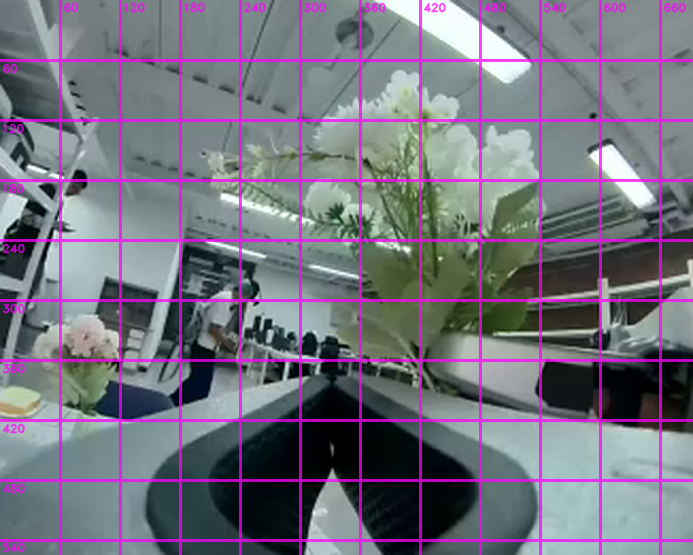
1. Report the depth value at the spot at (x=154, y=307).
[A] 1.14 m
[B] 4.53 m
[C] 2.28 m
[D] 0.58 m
B
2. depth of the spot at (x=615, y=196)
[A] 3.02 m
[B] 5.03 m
A
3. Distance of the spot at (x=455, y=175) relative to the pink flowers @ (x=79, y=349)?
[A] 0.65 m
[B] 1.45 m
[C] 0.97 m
A
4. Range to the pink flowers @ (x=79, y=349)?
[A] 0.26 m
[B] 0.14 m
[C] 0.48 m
C
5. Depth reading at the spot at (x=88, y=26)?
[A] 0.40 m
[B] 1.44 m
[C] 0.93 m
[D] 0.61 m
B
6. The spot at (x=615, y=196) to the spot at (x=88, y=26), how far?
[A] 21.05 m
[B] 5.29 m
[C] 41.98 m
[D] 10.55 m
B
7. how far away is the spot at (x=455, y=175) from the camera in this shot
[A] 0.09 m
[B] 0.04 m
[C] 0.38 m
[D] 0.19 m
D
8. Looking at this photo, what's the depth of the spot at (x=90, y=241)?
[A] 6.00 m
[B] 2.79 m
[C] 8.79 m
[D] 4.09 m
D
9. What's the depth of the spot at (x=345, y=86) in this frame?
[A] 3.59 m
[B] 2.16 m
B
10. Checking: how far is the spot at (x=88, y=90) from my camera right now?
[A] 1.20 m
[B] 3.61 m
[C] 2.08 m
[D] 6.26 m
C
